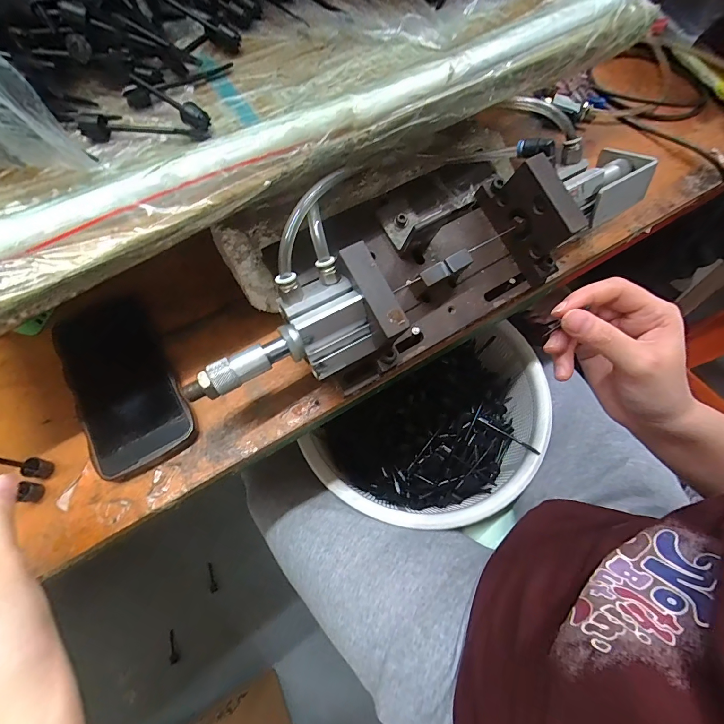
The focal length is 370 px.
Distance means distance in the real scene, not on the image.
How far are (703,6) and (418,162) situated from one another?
489 millimetres

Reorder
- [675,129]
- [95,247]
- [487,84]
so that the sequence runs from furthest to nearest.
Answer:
[675,129] > [487,84] > [95,247]

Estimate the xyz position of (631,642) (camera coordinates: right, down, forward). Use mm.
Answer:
(143, 148, 194)

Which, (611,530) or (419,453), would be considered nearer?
(611,530)

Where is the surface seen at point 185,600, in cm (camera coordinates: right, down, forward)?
(-41.7, 56.2, 86.6)

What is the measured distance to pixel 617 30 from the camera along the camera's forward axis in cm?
33.1

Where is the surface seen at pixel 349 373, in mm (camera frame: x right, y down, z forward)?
(-10, 9, 312)

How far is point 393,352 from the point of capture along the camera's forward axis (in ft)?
0.98

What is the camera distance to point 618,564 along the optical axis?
0.840 ft

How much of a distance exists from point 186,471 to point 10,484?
0.11 m

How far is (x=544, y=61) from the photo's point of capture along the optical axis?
1.015ft

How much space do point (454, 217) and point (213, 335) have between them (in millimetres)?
259

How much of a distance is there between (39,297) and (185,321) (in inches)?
5.47

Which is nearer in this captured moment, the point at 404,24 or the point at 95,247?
the point at 95,247

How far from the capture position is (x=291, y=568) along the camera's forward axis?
435 millimetres

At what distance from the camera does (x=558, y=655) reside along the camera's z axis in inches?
8.16

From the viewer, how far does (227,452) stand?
0.31m

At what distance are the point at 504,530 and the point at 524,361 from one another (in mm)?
247

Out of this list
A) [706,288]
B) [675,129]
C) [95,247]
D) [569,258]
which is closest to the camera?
[95,247]

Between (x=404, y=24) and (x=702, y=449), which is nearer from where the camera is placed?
(x=702, y=449)

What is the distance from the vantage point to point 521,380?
0.55 metres

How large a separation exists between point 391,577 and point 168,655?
770mm

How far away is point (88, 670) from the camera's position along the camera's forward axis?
0.78m
